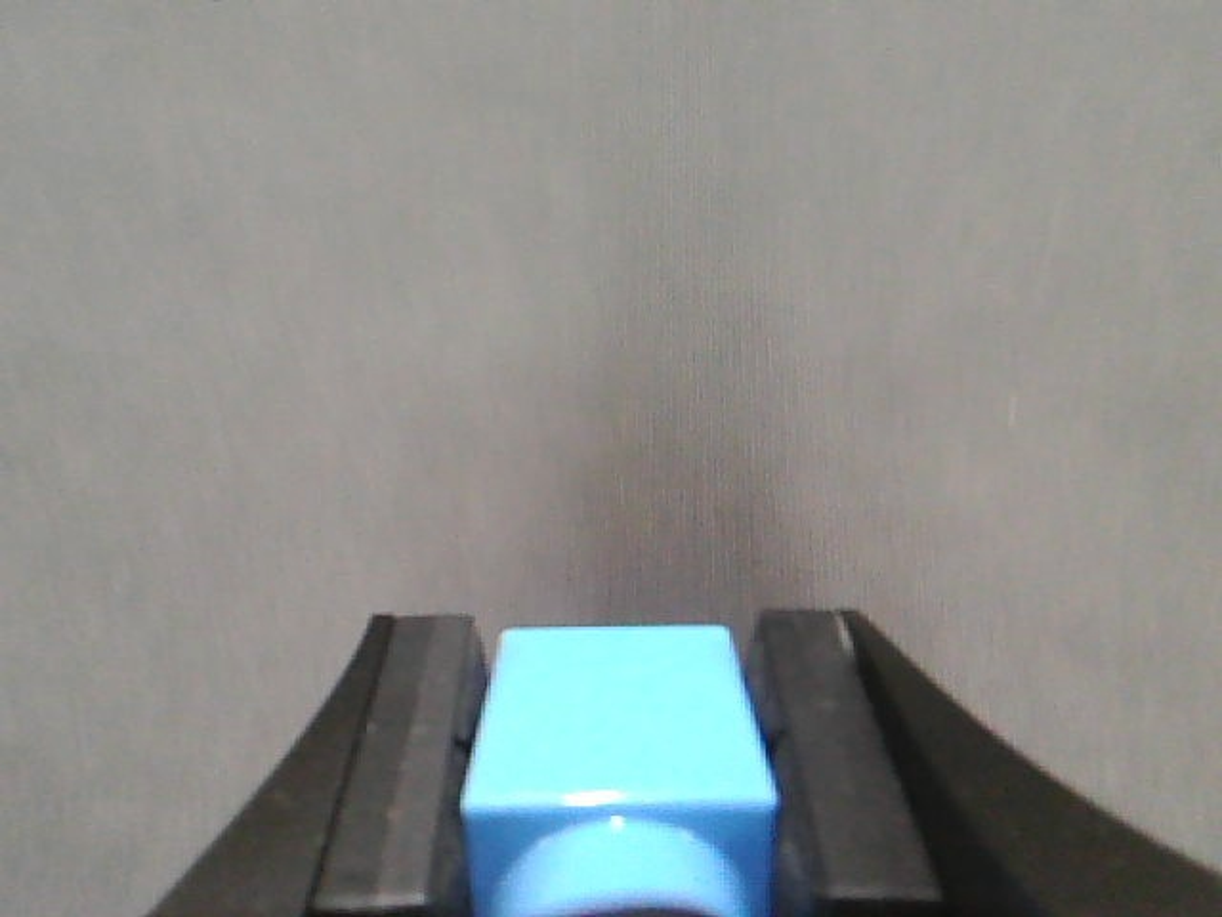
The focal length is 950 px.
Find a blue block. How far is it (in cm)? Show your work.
Pixel: (611, 726)
Edge pixels: (468, 770), (772, 770)
Apparent size = 772 - 468 = 304 px
Real size ≈ 2.7 cm
Depth = focal length * real size / apparent size = 950 * 2.7 / 304 = 8.4 cm
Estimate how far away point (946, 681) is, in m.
0.296
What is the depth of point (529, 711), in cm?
9.3
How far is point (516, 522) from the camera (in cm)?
33.2
